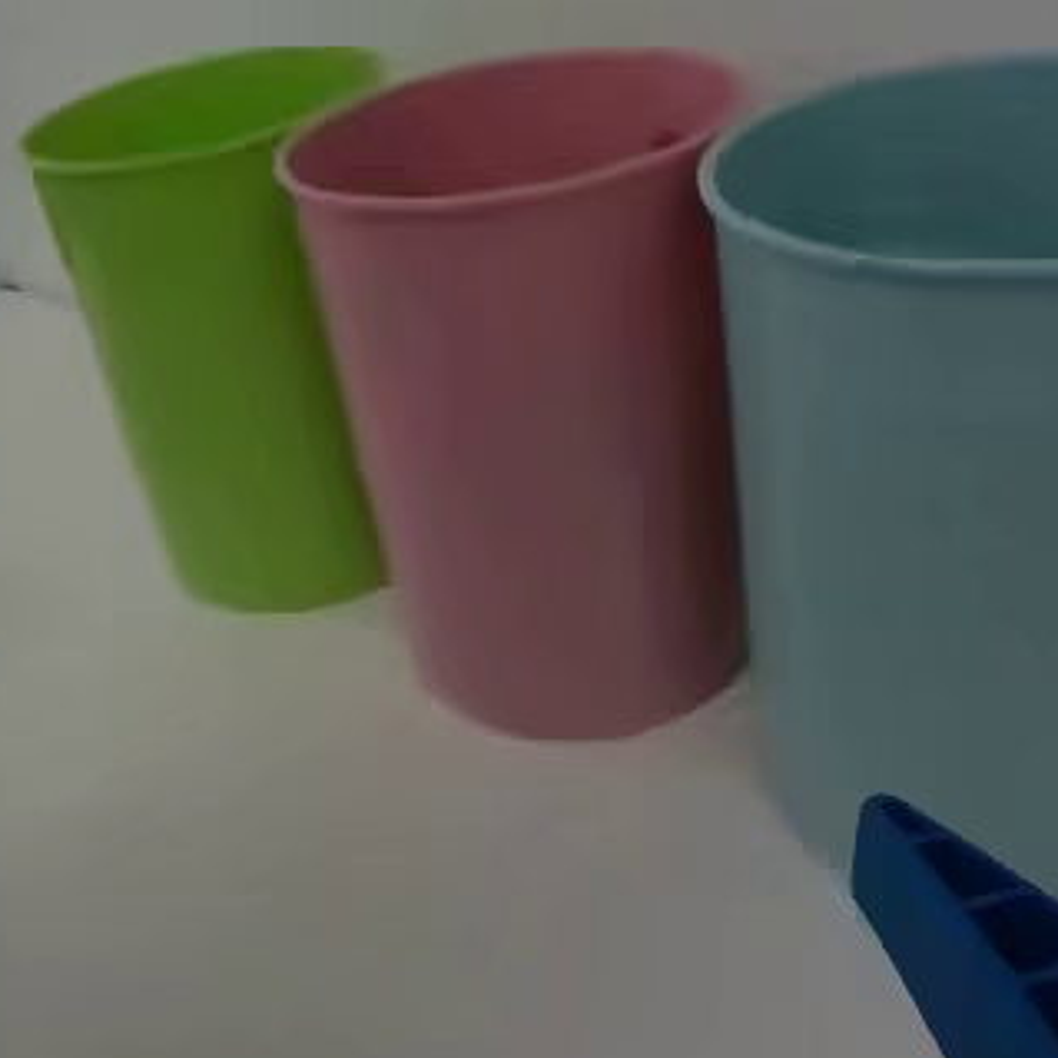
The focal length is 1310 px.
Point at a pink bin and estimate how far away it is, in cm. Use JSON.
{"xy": [525, 320], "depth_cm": 40.8}
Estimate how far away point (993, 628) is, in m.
0.34
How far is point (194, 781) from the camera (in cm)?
52.3
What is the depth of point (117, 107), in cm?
61.8
